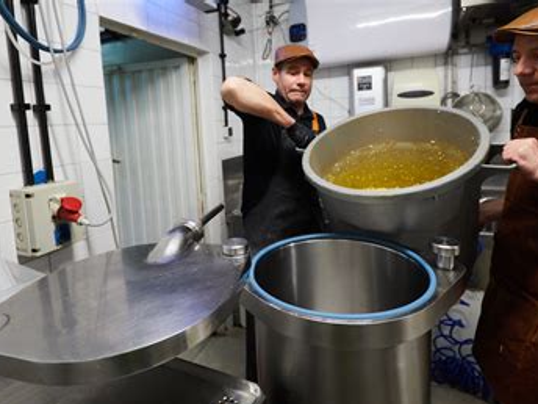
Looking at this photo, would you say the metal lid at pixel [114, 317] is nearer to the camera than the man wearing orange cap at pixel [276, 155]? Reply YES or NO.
YES
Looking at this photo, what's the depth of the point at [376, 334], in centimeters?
I'd estimate 103.9 centimeters.
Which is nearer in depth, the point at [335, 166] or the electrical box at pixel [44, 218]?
The point at [335, 166], I think.
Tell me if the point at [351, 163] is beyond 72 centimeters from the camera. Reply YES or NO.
YES
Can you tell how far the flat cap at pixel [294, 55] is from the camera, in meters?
Close to 1.945 meters.
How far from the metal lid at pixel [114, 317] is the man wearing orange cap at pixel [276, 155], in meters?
~1.120 meters
